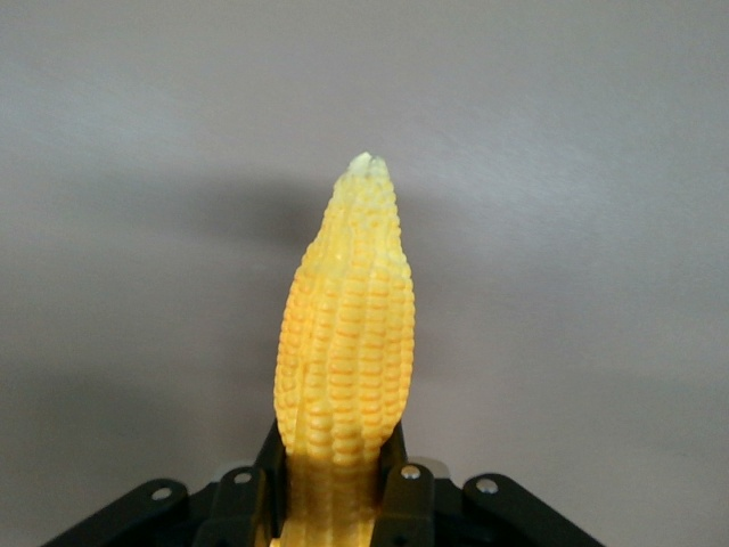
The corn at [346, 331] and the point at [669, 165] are 210 millimeters apart.
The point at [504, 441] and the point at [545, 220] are 136 millimeters apart.
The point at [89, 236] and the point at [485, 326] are 255 millimeters apart.
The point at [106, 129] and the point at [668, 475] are 400 millimeters apart.
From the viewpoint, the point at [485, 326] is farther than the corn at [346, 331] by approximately 131 millimeters.
